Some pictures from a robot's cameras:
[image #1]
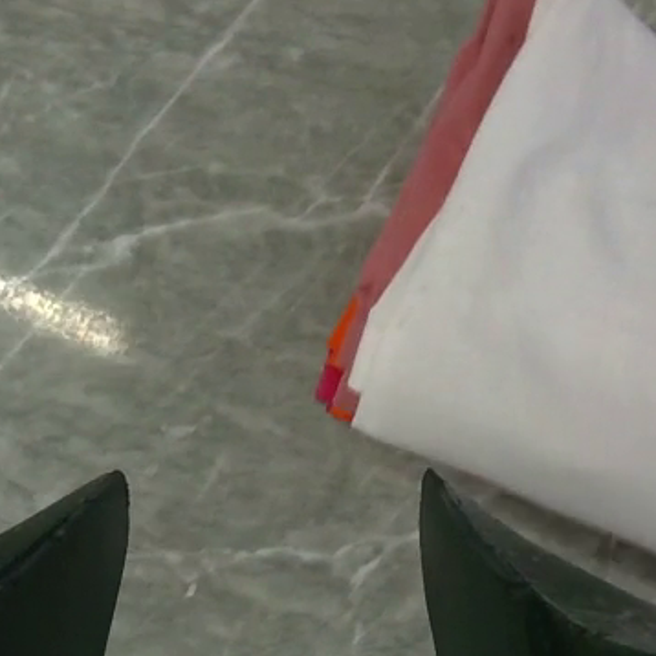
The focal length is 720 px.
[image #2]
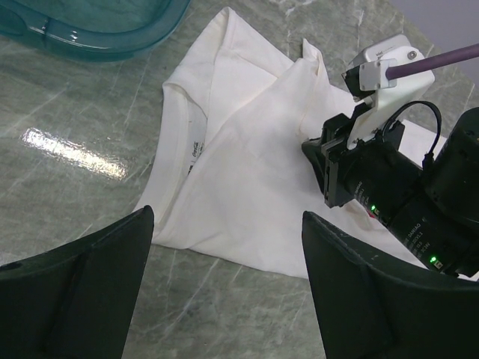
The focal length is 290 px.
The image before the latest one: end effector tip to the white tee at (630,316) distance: 19.3 centimetres
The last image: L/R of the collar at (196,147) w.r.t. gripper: left
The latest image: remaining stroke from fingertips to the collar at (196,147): 14.9 centimetres
